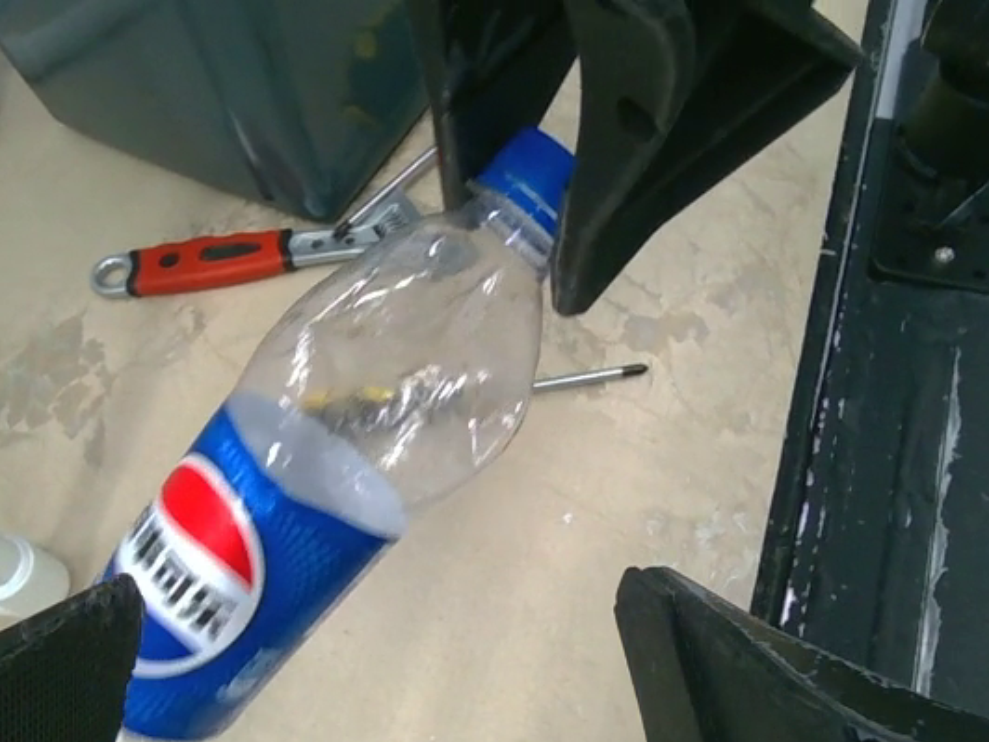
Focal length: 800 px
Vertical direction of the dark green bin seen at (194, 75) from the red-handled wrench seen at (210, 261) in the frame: up
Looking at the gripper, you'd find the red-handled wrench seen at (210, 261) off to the left in this shot.
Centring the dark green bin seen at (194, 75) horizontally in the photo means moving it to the right.
